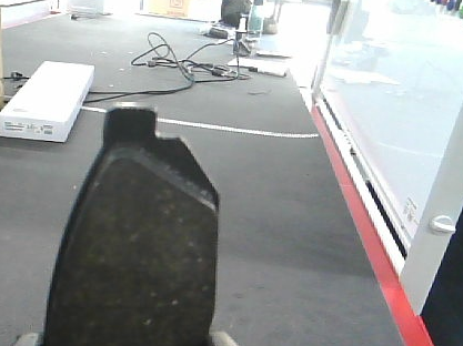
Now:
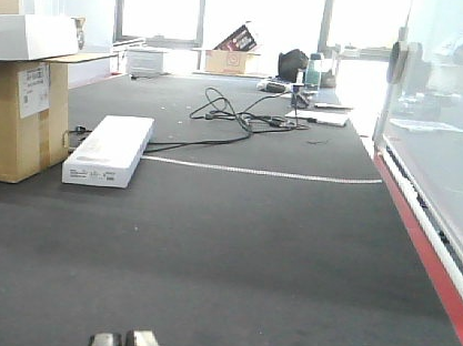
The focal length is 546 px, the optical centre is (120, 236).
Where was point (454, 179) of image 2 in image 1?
[386, 136]
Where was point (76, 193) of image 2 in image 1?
[11, 148]
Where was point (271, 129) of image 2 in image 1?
[213, 78]
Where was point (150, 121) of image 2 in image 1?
[90, 68]
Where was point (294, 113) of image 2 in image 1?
[236, 61]
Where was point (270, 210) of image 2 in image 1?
[210, 166]
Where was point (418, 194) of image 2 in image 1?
[351, 148]
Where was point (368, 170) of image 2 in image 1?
[305, 123]
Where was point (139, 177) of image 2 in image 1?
[78, 131]
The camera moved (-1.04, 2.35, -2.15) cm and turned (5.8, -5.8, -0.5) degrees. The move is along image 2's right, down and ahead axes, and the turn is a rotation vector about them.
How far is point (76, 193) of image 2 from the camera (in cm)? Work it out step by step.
Match in image 1: (11, 148)
Lens distortion: small
With the camera's turn undone = (11, 148) rotated by (-5.8, 5.8, 0.5) degrees = (69, 204)
Shift in y = 204 - 193 = 11 px
Pixels from centre = 204 - 236 = -32 px
Depth = (focal length * move down - pixels from centre * move ahead) / shift = (546 * 2.35 - (-32) * (-2.15)) / 11 = (1283.1 - 68.8) / 11 = 1214.3 / 11 = 110.4 cm
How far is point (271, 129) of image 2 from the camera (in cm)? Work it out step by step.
Match in image 1: (213, 78)
Lens distortion: small
With the camera's turn undone = (213, 78) rotated by (-5.8, 5.8, 0.5) degrees = (269, 135)
Shift in y = 135 - 129 = 6 px, too small to triangulate
Depth by eye ~ 184.2 cm
